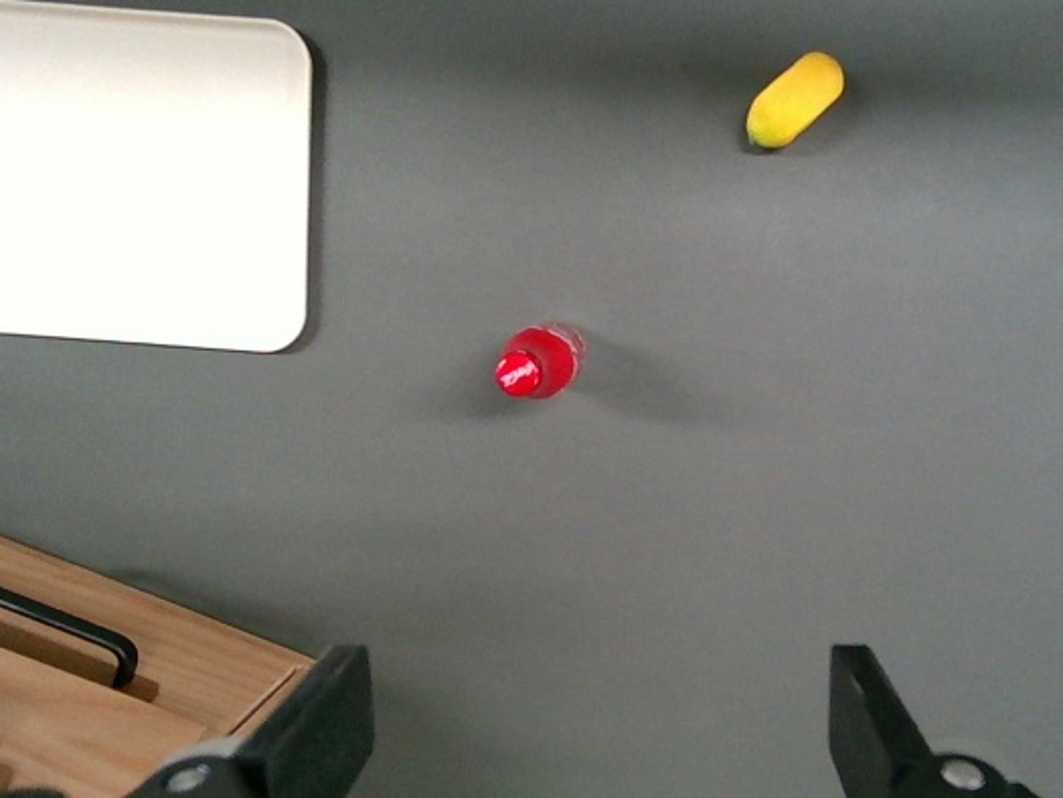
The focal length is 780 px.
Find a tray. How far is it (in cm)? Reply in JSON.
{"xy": [142, 173], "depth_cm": 64.2}
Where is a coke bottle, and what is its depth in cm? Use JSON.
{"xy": [535, 367], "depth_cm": 47.7}
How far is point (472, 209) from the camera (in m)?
0.644
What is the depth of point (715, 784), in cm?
70.4
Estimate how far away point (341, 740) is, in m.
0.130
